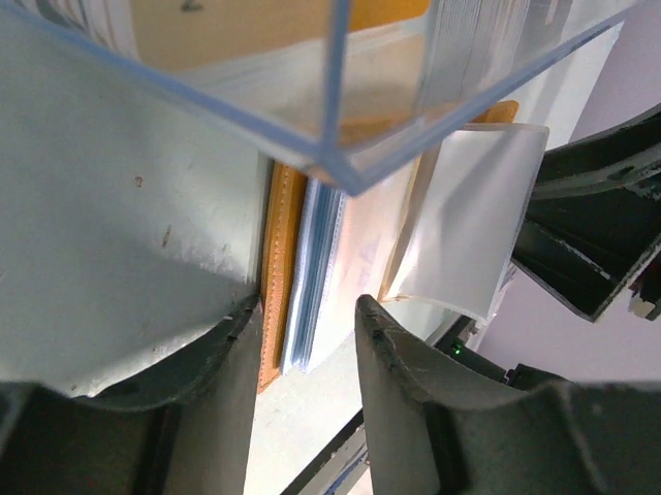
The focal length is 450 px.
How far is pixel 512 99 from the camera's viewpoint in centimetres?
28.6

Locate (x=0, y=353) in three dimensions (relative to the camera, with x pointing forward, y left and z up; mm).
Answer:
(83, 65, -21)

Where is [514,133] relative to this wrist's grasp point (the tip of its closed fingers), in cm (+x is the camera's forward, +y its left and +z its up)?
(2.6, -8.0, 6.4)

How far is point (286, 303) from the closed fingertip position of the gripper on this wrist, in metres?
0.011

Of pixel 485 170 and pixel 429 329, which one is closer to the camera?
pixel 485 170

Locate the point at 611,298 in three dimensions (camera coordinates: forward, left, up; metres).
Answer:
(0.193, -0.119, -0.022)

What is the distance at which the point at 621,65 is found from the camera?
1.795ft

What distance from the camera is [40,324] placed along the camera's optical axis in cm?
8.8

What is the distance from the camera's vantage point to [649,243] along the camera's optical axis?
179mm

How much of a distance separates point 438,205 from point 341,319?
0.065m

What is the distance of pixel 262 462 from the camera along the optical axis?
22.4 cm

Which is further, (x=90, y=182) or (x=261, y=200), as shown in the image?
(x=261, y=200)

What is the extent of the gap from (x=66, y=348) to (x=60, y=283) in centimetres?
1.8

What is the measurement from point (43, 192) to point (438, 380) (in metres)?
0.078

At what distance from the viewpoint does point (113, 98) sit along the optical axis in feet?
0.261

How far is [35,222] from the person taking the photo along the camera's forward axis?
7.8 centimetres

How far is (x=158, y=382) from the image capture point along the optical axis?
2.96 inches

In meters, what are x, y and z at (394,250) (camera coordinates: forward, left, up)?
(0.204, -0.029, -0.001)

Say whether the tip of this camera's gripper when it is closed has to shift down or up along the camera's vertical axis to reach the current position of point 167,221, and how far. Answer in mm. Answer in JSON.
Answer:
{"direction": "up", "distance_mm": 25}

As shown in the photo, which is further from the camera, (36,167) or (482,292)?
(482,292)

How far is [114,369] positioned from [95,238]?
0.039m

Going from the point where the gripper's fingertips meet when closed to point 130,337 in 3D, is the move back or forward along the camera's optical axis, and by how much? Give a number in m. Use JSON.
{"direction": "back", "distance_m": 0.039}

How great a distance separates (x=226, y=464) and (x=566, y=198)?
17.4cm

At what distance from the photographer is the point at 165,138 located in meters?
0.092

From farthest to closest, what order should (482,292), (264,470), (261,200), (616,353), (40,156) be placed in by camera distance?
(616,353)
(264,470)
(482,292)
(261,200)
(40,156)

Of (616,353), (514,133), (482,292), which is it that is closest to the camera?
(514,133)

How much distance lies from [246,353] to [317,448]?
20.5 centimetres
